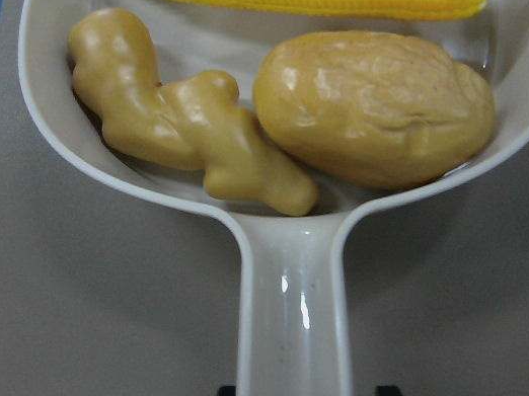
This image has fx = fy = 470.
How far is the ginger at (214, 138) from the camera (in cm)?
20.4
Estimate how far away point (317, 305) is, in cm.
14.4
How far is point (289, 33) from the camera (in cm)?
23.3
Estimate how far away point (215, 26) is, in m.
0.237
